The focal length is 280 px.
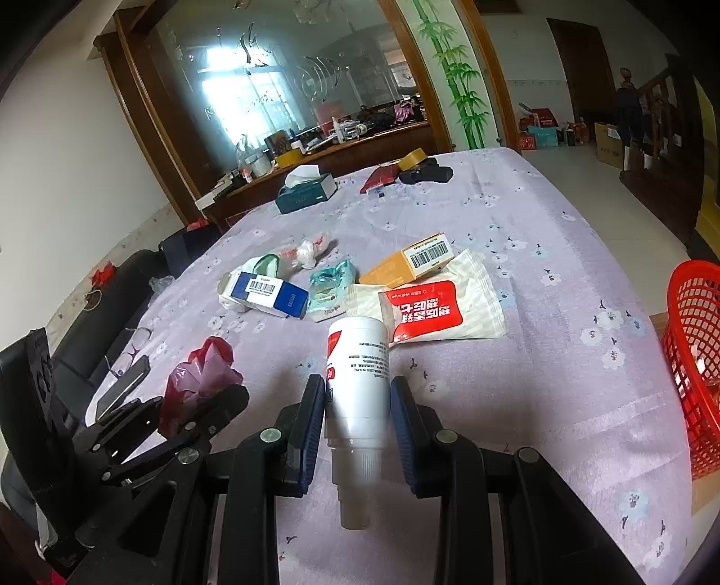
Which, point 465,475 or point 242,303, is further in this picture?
point 242,303

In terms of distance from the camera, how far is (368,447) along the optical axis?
10.5 centimetres

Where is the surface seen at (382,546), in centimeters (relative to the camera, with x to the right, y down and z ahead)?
(1.5, 13.2, 11.3)

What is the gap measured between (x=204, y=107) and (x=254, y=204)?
2.477 feet

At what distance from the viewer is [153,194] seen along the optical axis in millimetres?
1339

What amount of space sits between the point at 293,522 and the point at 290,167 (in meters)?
1.084

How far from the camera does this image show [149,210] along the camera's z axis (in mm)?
1346

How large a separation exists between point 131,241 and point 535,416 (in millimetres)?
1939

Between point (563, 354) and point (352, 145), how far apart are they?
93.1cm

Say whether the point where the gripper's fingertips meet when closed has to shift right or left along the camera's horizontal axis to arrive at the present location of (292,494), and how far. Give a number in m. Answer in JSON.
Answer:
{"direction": "left", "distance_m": 0.020}

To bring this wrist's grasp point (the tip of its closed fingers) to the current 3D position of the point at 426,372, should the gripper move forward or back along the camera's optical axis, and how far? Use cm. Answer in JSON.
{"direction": "forward", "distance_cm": 6.9}

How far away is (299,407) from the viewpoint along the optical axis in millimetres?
99

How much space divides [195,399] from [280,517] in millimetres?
98

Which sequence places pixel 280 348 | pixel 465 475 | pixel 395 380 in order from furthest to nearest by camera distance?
pixel 280 348
pixel 395 380
pixel 465 475

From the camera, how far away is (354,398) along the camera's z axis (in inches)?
4.36

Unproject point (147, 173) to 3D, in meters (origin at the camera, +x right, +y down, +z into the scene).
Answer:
(-1.343, -0.898, 1.245)

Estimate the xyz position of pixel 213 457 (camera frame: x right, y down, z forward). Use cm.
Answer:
(-4.5, 4.6, 7.0)

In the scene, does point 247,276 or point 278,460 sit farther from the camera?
point 247,276

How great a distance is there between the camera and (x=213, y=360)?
0.517 feet

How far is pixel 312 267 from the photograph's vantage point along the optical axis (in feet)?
1.302

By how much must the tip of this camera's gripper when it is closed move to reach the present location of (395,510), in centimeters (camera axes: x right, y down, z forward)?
(2.3, 8.0, 0.1)

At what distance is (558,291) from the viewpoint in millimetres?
196

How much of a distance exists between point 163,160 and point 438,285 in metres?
1.790

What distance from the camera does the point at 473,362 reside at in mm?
188

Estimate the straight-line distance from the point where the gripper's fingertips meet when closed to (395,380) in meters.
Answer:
0.022

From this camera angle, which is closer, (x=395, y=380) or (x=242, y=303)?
(x=395, y=380)

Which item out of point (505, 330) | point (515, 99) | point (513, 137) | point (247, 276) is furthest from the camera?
point (515, 99)
